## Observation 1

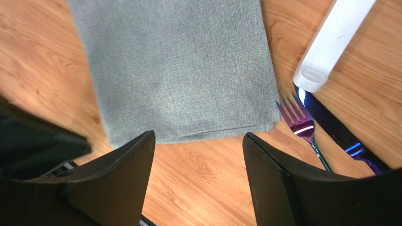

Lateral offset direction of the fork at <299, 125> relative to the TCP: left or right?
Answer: right
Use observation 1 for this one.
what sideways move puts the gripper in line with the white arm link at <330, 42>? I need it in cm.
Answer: right 12.9 centimetres
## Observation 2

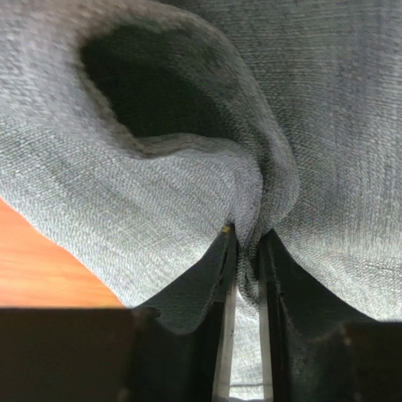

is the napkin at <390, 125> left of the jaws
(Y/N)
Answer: N
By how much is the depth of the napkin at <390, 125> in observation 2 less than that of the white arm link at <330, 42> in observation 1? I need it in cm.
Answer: 9.2 centimetres
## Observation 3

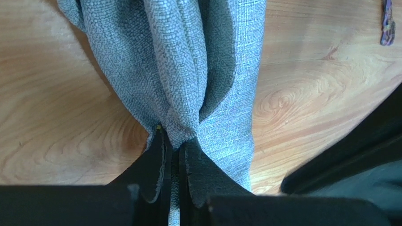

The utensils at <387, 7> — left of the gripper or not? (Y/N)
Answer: N
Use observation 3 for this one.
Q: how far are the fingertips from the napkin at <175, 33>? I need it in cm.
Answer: 6.3 centimetres
